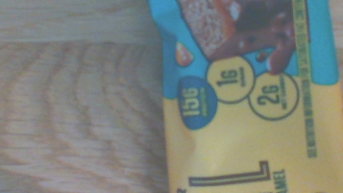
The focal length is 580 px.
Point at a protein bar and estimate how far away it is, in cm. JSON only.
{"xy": [250, 115], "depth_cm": 15.0}
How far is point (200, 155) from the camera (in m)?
0.15
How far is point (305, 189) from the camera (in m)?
0.15
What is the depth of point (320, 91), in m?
0.15
